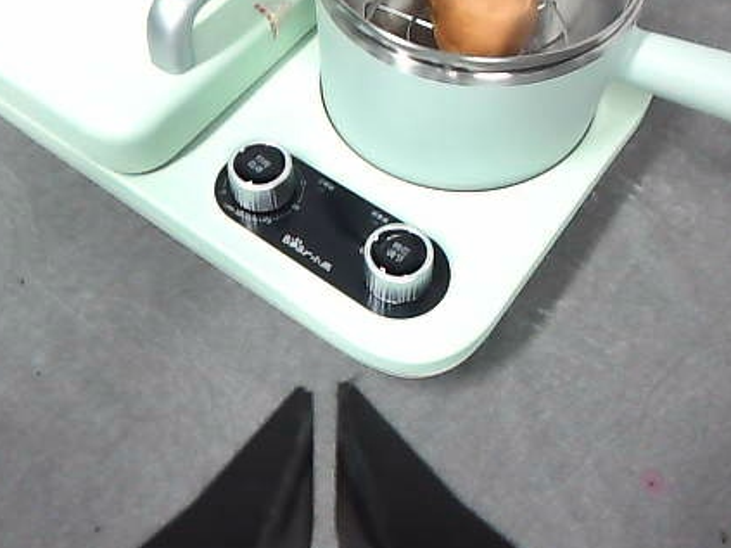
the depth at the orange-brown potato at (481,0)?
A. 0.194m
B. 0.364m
B
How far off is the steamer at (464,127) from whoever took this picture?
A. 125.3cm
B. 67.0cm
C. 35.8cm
C
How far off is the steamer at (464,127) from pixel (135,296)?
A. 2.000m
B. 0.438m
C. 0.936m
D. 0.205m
D
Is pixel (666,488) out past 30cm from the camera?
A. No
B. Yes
B
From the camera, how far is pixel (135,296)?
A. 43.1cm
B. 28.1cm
A
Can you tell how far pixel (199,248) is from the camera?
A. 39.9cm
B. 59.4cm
A
